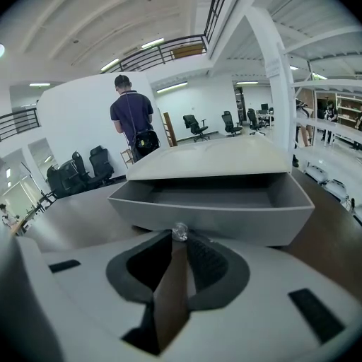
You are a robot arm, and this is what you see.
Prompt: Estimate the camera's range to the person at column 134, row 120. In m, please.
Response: 0.94

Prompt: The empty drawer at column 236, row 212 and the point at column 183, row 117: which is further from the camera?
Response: point at column 183, row 117

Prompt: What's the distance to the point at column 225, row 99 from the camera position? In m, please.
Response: 3.63

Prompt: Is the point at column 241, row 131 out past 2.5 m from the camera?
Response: yes

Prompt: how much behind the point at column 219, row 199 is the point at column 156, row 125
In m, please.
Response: 1.81

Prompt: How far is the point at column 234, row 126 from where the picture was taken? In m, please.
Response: 4.05

